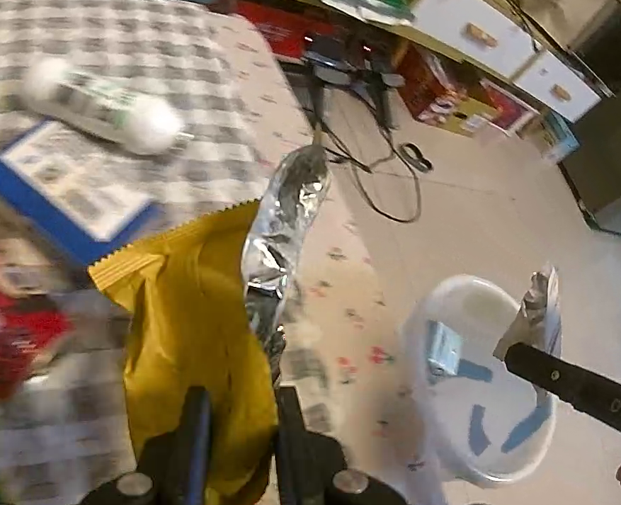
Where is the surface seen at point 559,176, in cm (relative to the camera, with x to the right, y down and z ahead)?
(105.5, -33.2, 160.0)

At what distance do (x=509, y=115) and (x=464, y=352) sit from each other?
1.226 meters

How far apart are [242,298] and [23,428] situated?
13.0 centimetres

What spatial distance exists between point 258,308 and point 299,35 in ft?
3.070

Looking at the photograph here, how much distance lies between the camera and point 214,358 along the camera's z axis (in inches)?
4.57

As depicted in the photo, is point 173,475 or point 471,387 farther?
point 471,387

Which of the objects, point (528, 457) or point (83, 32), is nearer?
point (83, 32)

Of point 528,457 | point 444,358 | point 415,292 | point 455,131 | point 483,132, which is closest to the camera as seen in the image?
point 528,457

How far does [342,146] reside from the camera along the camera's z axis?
0.893 meters

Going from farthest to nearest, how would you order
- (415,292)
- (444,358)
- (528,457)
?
(415,292) → (444,358) → (528,457)

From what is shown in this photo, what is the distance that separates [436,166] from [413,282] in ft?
1.277

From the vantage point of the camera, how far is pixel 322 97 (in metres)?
0.848

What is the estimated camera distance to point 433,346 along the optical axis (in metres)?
0.402

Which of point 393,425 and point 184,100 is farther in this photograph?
point 184,100

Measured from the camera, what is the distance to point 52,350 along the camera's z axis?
144mm

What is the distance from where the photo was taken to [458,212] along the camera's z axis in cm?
100.0

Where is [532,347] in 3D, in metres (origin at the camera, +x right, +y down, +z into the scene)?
(0.133, 0.052, 0.229)

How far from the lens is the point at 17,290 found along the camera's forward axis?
0.147 meters

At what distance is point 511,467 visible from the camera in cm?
32.3

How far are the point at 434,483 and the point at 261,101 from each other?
12.48 inches

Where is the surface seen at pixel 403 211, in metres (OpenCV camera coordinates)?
(0.195, -0.086, 0.891)

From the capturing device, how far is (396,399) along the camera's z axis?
10.53 inches

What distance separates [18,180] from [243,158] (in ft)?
0.504
